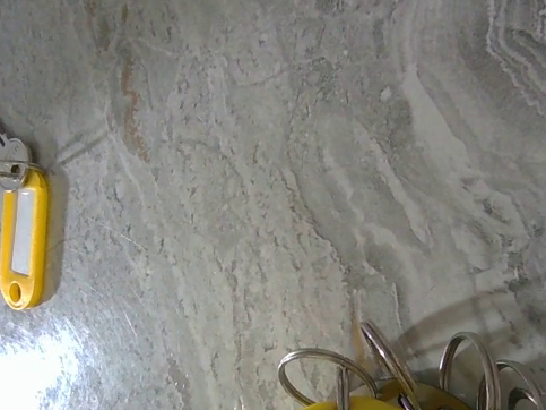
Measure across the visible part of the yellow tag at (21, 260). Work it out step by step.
Physical size ≈ 4.7 cm
Endpoints: (19, 309), (27, 172)
Apparent size = sqrt((27 - 19)^2 + (309 - 172)^2) = 137 px
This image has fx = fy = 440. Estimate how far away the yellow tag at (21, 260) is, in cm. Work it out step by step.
Depth = focal length * physical size / apparent size = 440 * 4.7 / 137 = 15.1 cm
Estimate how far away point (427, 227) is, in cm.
9.6
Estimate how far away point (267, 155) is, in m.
0.11
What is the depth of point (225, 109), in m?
0.12
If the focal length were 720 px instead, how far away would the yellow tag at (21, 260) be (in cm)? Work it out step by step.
Depth = focal length * physical size / apparent size = 720 * 4.7 / 137 = 24.7 cm
